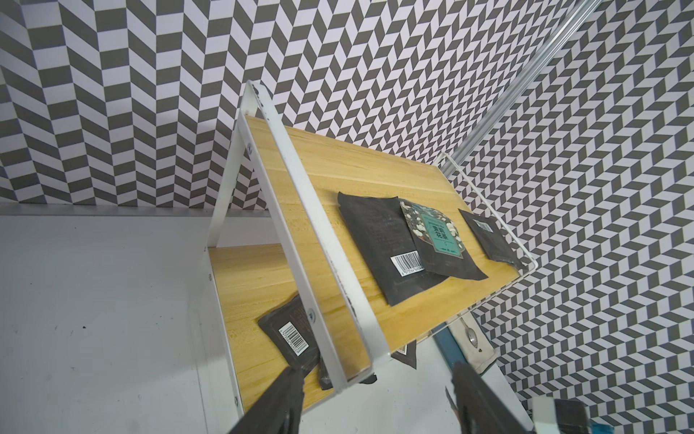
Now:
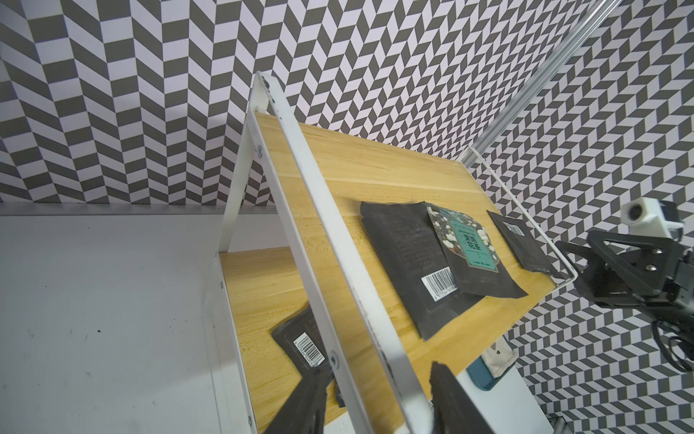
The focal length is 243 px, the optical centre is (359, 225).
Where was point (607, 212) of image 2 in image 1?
[574, 215]
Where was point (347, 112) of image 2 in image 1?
[332, 120]
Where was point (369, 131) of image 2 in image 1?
[353, 139]
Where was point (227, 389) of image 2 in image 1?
[213, 385]
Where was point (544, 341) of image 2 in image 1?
[523, 339]
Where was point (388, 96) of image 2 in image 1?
[371, 106]
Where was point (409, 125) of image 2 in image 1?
[392, 133]
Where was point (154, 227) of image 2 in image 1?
[142, 228]
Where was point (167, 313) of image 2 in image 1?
[154, 311]
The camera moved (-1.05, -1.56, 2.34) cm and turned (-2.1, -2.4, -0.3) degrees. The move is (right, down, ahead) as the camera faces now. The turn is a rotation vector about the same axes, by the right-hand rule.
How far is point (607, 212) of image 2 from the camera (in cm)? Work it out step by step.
In image 1: (574, 215)
Lens distortion: small
With the camera's turn undone = (574, 215) rotated by (2.1, 2.4, 0.3) degrees = (593, 207)
Shift in x = 593 - 607 = -14 px
Pixels from centre = 593 - 359 = 234 px
Depth = (focal length * move right - pixels from centre * move ahead) / shift = (243 * (-1.05) - 234 * 2.34) / (-14) = (-255.15 - 547.56) / (-14) = -802.71 / (-14) = 57.3 cm
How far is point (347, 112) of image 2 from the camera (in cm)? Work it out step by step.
In image 1: (332, 120)
Lens distortion: small
With the camera's turn undone = (332, 120) rotated by (2.1, 2.4, 0.3) degrees = (342, 110)
Shift in x = 342 - 347 = -5 px, too small to triangulate
Estimated depth: about 47.2 cm
